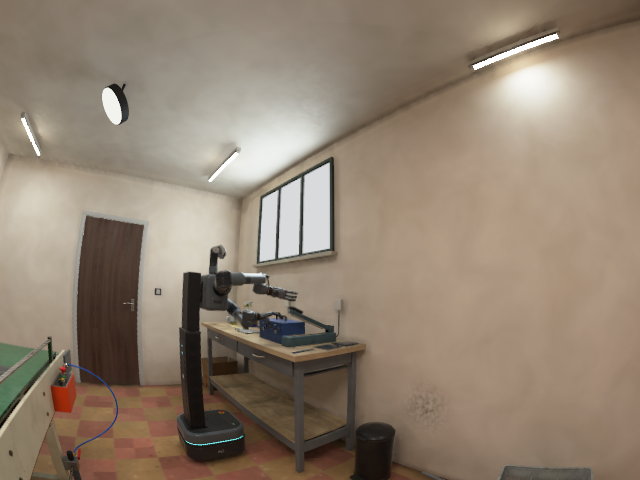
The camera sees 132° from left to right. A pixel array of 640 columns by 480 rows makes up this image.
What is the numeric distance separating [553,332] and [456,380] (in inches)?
24.13

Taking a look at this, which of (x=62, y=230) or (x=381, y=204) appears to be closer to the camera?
(x=381, y=204)

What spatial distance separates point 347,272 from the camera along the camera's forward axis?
2117mm

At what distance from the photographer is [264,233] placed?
3.232 meters

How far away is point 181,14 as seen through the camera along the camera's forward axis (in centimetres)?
99.6

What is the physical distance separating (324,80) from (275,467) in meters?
2.638

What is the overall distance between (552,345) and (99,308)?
3.994 metres

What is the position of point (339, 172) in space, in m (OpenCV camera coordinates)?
(0.169, -0.584, 2.347)

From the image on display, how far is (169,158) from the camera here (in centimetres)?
259.1

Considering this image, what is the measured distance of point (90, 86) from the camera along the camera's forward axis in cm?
132.5

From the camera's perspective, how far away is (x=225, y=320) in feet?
11.427

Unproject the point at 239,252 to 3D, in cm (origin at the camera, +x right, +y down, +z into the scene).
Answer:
(-112.3, 17.4, 375.7)

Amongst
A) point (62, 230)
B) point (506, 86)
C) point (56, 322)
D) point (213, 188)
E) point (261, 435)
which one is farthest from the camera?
point (213, 188)

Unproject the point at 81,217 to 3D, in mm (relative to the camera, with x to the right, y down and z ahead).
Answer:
(-2816, -266, 2414)

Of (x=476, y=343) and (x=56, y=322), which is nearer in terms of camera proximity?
(x=476, y=343)

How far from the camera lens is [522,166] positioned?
3.880 feet

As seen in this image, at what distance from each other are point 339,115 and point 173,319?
296.7 centimetres

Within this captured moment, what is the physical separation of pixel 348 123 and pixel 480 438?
2.418 m

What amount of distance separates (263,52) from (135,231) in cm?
264.6

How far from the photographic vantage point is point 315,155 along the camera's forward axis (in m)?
2.661

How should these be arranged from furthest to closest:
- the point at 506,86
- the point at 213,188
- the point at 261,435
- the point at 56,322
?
1. the point at 213,188
2. the point at 56,322
3. the point at 261,435
4. the point at 506,86

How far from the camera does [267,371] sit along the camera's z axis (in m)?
2.828

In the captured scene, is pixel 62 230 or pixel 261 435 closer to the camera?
pixel 261 435
